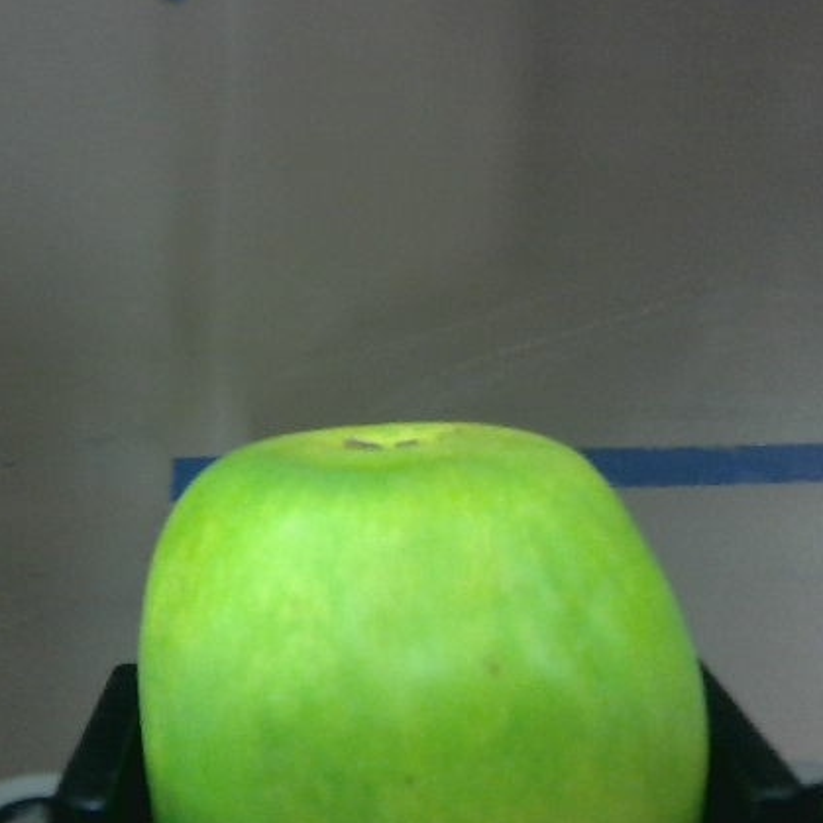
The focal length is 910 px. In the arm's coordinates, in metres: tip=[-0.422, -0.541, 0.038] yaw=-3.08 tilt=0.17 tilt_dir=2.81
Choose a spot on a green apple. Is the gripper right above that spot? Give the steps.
Green apple: pixel (415, 625)
Spot straight below the gripper: (402, 689)
Error right in the picture ≈ -0.003 m
Error up in the picture ≈ 0.023 m
Picture right, in the arm's axes = (cos(yaw), sin(yaw)) = (cos(-3.08), sin(-3.08)) = (-0.998, -0.062)
Picture up, in the arm's axes = (-sin(yaw), cos(yaw)) = (0.062, -0.998)
Move = error right × picture right + error up × picture up = -0.003 × (-0.998, -0.062) + 0.023 × (0.062, -0.998) = (0.004, -0.023) m
Goal = tip + move = (-0.422, -0.541) + (0.004, -0.023) = (-0.418, -0.564) m
Length of the move = √(0.004² + (-0.023)²) = 0.023 m
Lined up (within 0.02 m)? 0.023 ≥ 0.02, so no
